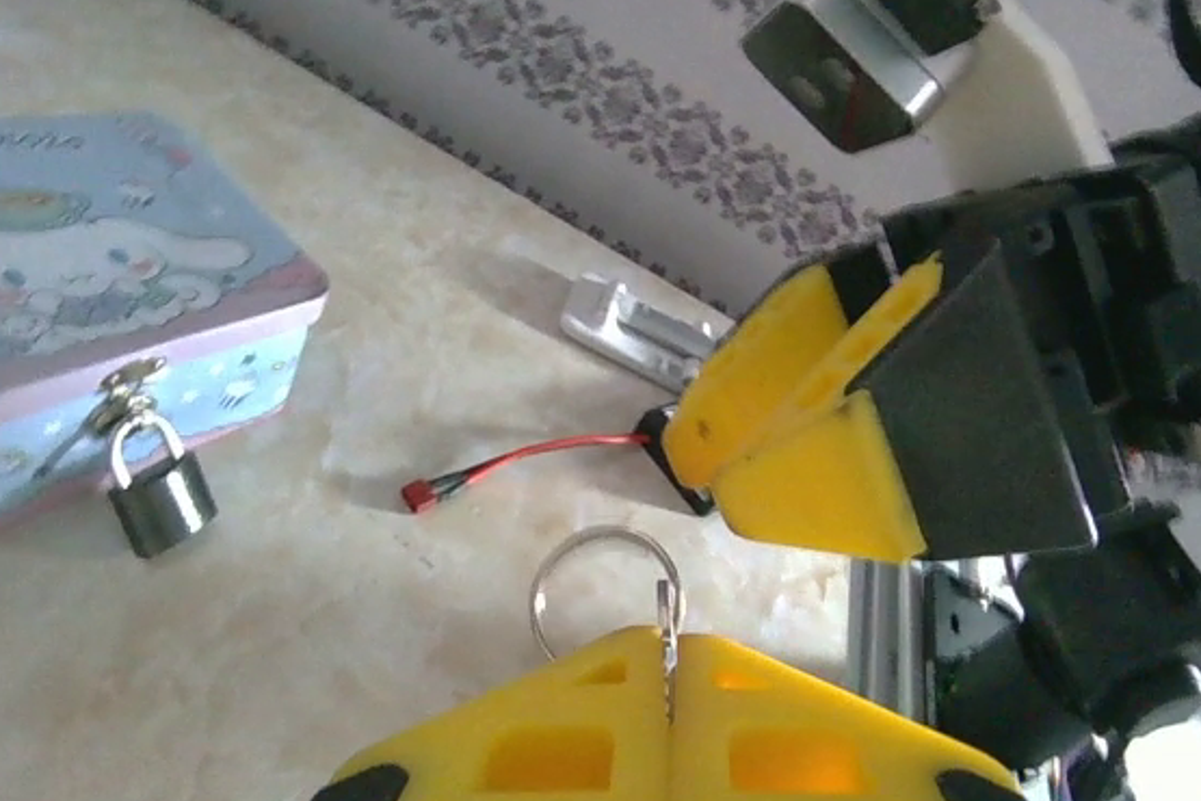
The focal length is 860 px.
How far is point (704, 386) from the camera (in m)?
0.215
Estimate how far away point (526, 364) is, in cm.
49.7
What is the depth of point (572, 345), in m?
0.531
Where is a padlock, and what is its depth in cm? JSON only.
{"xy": [165, 503], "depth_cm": 31.0}
